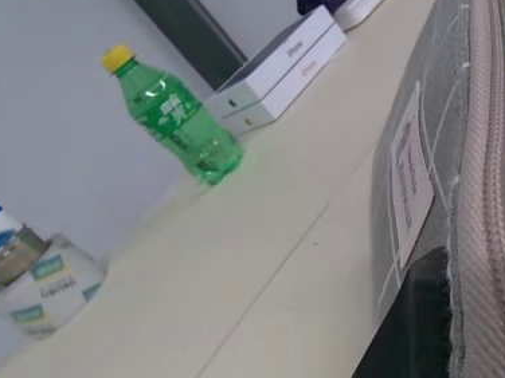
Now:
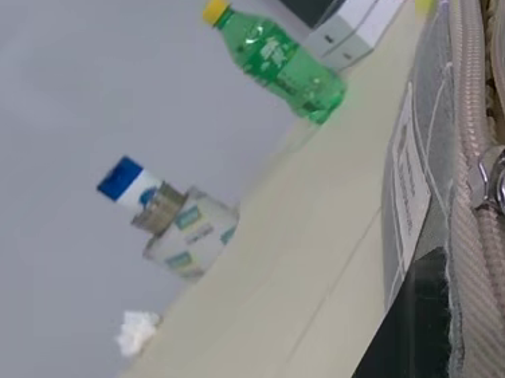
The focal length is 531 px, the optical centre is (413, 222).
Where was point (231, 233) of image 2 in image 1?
[96, 290]
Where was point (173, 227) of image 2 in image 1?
[28, 276]
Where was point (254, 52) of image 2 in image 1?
[153, 106]
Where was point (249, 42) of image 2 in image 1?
[149, 94]
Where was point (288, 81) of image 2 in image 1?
[184, 138]
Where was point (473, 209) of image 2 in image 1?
moved
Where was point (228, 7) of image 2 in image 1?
[132, 58]
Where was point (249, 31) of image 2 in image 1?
[151, 84]
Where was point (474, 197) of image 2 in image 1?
moved
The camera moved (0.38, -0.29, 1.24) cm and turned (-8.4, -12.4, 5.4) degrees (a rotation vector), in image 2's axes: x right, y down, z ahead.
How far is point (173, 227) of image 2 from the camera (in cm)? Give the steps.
Same point in image 1: (28, 276)
Lens distortion: too large to triangulate
Depth: about 52.8 cm
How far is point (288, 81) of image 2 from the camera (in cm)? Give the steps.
Same point in image 1: (184, 138)
Lens distortion: small
Without the rotation = (184, 138) rotated by (8.4, 12.4, -5.4) degrees = (296, 80)
Parallax in x = 296 - 288 = 8 px, too small to triangulate
Depth: about 50.9 cm
